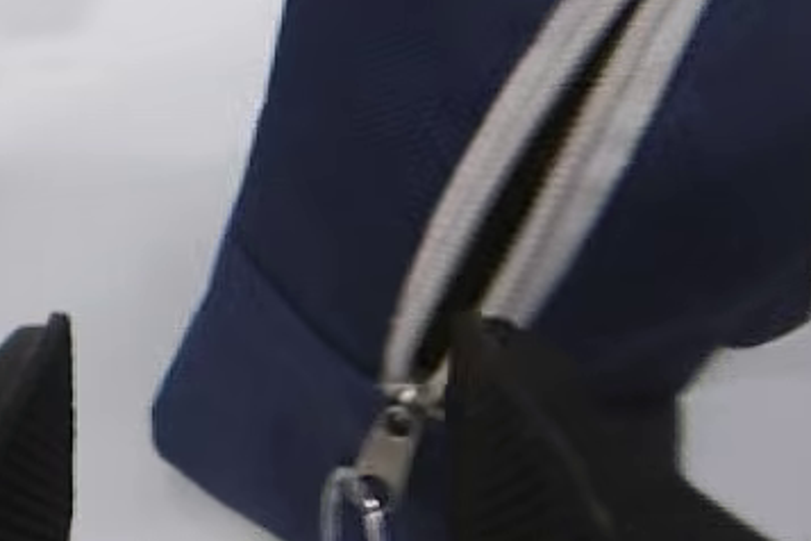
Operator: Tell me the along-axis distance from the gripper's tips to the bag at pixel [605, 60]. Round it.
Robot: 2 inches
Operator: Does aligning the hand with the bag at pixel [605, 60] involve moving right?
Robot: yes
